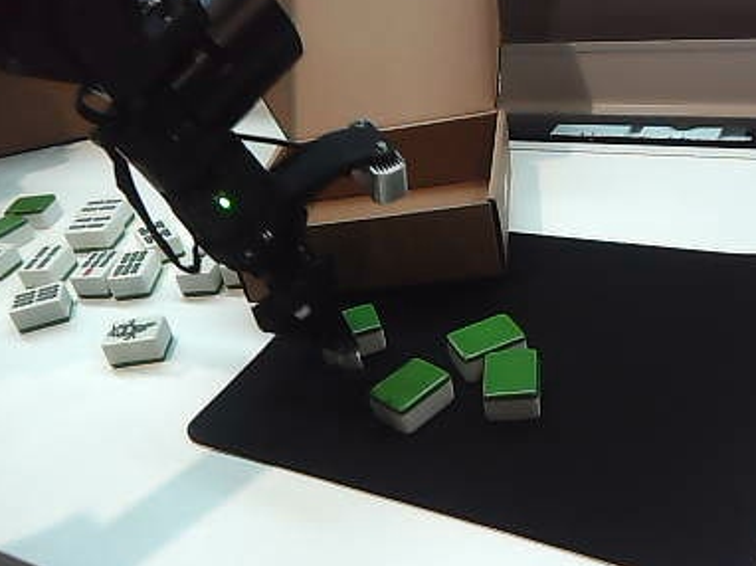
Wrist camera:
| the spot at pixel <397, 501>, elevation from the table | 0.000 meters |
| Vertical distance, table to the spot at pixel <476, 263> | 0.023 meters |
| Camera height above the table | 0.369 meters |
